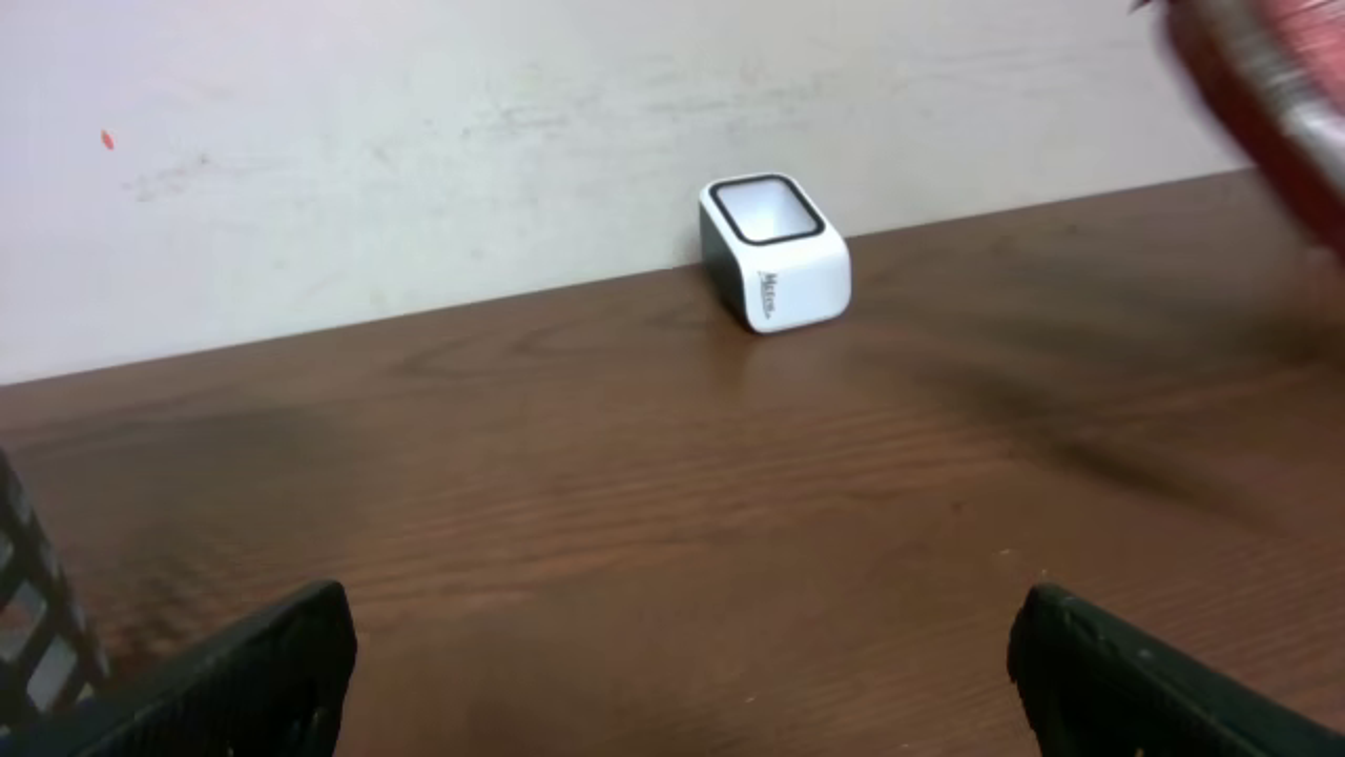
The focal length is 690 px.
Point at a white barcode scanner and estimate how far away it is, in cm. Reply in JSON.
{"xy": [772, 249], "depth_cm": 49.6}
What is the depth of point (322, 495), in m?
0.387
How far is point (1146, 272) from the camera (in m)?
0.573
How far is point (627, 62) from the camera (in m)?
0.546
